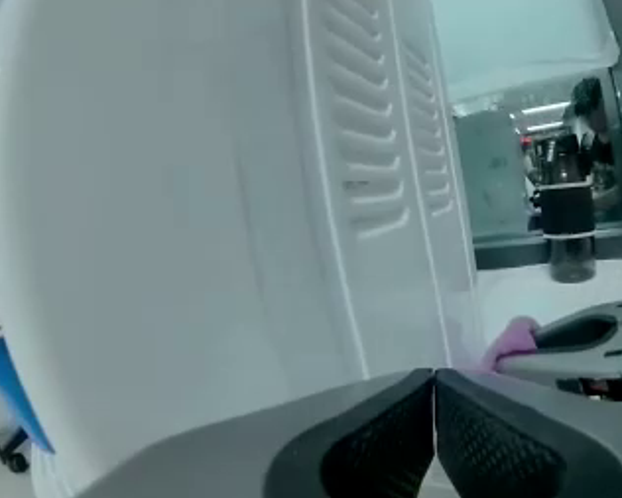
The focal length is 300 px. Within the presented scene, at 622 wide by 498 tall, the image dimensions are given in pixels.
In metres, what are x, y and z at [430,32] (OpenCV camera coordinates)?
(0.088, -0.189, 0.205)

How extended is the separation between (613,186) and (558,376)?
60.1 centimetres

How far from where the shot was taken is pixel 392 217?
0.463 feet

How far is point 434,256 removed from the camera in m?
0.167

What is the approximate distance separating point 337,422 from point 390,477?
30 mm

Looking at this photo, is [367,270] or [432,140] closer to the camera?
[367,270]

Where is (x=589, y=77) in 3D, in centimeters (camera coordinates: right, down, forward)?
(53.9, -36.6, 36.6)

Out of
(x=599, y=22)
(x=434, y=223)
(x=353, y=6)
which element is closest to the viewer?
(x=353, y=6)

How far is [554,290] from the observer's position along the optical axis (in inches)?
14.00

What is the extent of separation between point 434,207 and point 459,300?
0.074 metres

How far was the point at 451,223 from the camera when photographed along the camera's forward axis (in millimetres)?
195

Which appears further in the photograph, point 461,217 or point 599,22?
point 599,22

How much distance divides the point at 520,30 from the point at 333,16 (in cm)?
64.6

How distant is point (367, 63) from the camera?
134 mm

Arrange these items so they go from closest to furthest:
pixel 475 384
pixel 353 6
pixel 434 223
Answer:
pixel 475 384 < pixel 353 6 < pixel 434 223

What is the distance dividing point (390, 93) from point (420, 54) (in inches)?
2.95

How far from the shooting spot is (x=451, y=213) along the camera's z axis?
0.648 feet

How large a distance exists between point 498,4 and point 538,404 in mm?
780

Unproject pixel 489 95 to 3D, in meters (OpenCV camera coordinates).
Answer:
(0.368, -0.346, 0.517)

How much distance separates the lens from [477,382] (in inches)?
3.26

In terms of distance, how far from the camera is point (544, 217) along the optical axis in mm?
370

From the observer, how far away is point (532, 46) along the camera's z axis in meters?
0.420

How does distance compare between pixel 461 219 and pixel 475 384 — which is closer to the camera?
pixel 475 384
